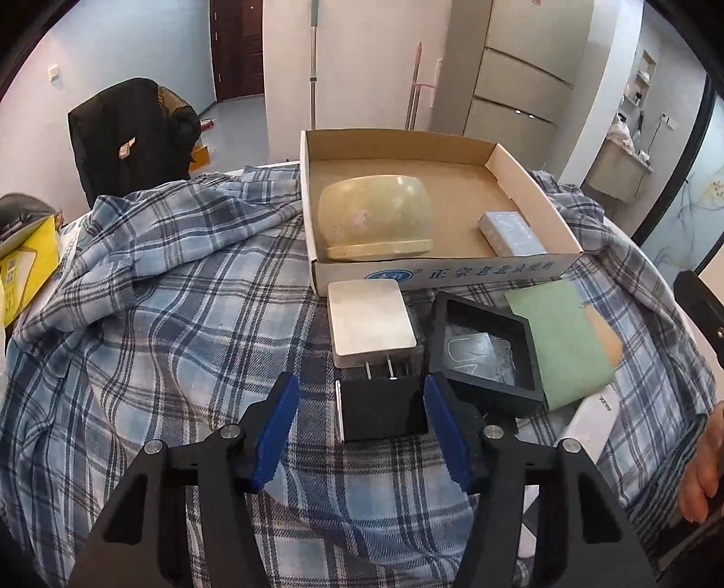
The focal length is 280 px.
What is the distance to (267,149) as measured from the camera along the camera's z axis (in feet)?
5.834

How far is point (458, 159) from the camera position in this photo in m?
0.292

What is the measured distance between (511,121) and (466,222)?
1.157 meters

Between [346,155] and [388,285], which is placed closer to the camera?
[388,285]

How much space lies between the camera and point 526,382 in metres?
0.132

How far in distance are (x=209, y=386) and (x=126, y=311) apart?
104mm

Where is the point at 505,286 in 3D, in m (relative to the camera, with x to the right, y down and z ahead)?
(0.119, -0.016, 0.209)

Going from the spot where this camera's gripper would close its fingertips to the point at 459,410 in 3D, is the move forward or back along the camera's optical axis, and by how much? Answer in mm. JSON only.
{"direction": "back", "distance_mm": 49}

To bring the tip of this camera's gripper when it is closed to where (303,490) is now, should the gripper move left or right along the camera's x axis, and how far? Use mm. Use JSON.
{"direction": "left", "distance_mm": 27}

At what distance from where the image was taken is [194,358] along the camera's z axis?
140 millimetres

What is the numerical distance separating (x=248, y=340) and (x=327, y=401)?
0.208 ft

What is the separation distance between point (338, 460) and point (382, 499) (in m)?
0.032

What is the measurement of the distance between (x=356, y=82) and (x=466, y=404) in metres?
1.569

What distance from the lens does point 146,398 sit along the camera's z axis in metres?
0.132

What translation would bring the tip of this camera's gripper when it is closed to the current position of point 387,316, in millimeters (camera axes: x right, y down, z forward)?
(15, -28, 27)

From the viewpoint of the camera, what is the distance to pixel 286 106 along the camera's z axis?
1173 millimetres

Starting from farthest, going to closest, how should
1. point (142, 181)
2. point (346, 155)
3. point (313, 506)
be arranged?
point (142, 181) > point (346, 155) > point (313, 506)

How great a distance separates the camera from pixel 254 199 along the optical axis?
240mm

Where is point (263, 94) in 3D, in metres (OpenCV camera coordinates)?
(-1.360, -2.919, 2.845)

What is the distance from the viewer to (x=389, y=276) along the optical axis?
173mm

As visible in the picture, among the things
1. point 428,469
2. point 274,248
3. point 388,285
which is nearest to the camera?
point 428,469

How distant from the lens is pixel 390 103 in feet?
4.011

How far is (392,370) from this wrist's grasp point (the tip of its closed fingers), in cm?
3.2

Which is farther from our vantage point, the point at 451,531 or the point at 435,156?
the point at 435,156

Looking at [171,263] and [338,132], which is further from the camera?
[338,132]

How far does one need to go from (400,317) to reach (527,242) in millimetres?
150

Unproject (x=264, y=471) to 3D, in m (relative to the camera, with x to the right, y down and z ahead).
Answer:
(-0.026, 0.045, 0.063)
